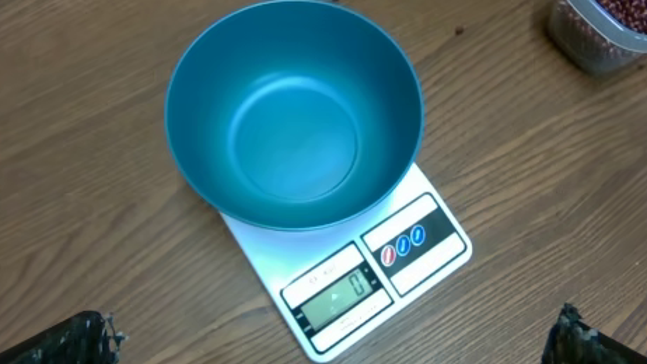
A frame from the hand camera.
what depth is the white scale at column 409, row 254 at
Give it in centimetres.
35 cm
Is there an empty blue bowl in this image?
yes
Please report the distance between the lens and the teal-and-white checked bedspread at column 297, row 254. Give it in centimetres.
not in this picture
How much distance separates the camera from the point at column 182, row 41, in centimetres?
43 cm
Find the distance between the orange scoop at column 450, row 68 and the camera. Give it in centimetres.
not in the image
